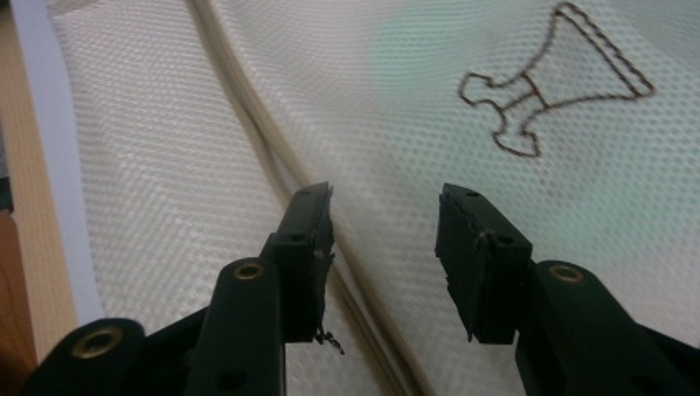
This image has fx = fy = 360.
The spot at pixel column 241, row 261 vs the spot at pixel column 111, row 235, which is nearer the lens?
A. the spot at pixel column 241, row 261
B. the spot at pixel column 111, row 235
A

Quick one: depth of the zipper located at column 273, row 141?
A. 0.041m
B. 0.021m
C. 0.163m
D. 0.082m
C

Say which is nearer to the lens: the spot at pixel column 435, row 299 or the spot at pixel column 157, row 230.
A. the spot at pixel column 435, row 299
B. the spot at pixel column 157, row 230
A

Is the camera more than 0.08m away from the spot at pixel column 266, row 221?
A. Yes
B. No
A

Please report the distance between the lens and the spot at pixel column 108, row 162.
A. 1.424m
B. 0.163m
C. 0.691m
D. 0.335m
B

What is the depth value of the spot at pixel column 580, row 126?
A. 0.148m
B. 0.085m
A

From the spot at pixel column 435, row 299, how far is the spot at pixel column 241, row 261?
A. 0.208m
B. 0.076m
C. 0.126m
B

